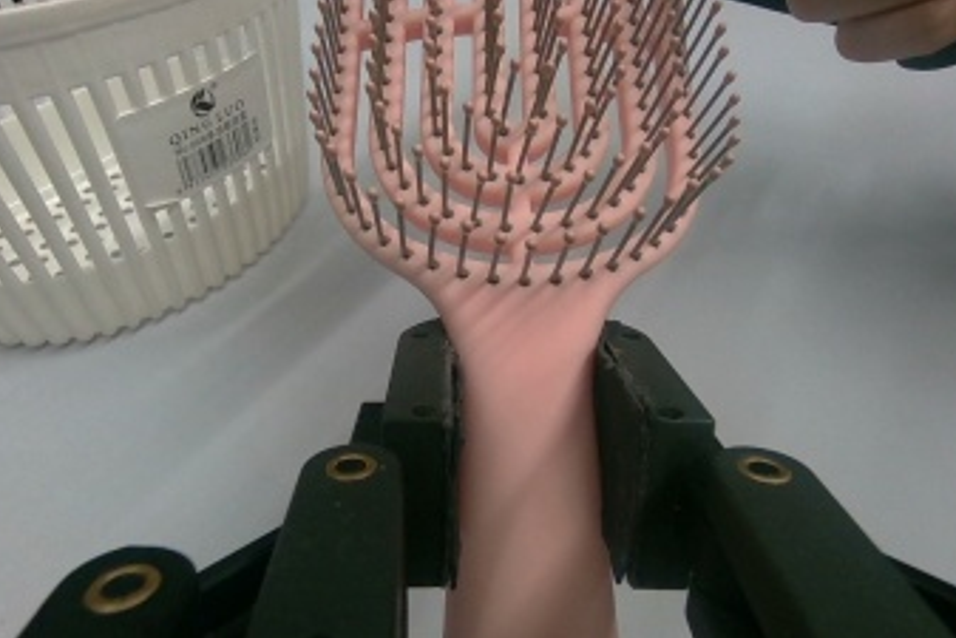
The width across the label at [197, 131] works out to 2.6 cm.
